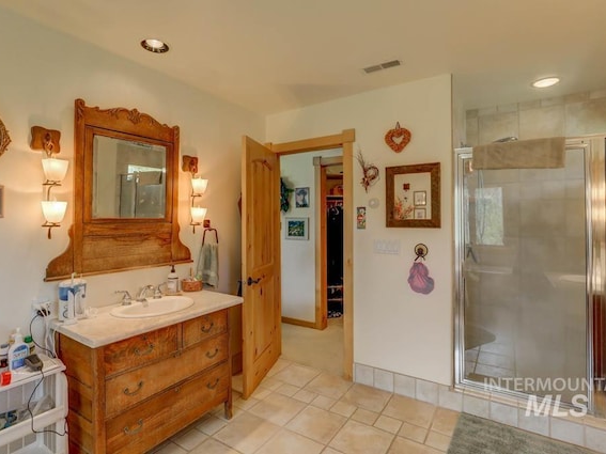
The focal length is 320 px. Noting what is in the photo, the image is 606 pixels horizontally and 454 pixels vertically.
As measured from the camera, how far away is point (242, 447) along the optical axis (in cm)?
203

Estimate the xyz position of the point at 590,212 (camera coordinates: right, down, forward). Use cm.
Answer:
(193, -10, 222)

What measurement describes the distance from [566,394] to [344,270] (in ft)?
5.90

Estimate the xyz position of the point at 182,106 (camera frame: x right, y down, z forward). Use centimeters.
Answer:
(-99, -99, 261)

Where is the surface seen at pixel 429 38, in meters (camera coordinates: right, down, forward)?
(0.78, -1.17, 2.02)

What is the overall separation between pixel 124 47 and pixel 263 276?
2009 mm

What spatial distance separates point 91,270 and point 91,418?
87cm

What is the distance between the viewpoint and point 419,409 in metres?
2.49

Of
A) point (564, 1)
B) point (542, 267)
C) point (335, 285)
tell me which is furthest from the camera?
point (335, 285)

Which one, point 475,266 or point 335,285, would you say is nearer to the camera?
point 475,266

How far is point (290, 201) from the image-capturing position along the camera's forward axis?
14.8 ft

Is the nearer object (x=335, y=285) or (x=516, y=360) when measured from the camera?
(x=516, y=360)

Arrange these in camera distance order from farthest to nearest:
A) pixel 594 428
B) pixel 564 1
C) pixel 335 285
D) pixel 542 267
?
pixel 335 285
pixel 542 267
pixel 594 428
pixel 564 1

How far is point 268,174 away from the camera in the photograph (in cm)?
311

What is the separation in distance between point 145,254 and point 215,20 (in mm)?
1605

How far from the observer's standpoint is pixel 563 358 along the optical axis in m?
2.45

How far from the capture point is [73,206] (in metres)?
1.95

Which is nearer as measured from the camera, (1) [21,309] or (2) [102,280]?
(1) [21,309]

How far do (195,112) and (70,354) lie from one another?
6.46 ft

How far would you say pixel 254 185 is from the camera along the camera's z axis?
2.76m

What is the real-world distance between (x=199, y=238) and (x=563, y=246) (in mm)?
2809

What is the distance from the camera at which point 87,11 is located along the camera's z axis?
1.72 m

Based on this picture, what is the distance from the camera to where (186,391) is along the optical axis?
201cm
